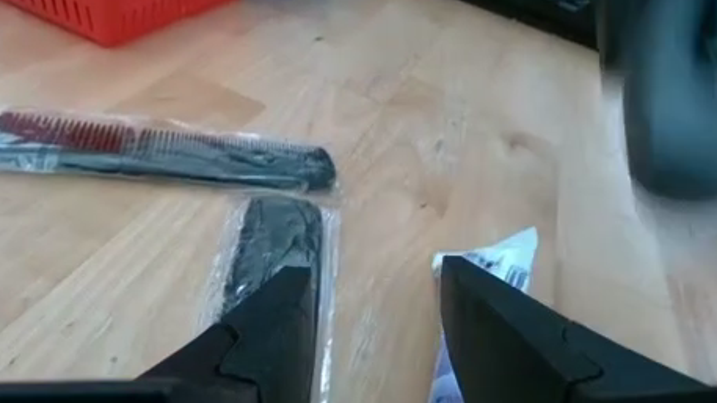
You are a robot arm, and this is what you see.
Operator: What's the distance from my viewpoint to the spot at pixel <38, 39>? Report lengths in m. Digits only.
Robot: 0.228
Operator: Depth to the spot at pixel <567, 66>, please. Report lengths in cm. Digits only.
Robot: 39.4
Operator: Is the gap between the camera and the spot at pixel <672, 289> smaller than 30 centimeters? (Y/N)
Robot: Y
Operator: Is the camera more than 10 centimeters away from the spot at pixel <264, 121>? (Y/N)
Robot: Y
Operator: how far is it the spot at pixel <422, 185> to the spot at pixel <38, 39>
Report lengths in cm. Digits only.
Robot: 19.2
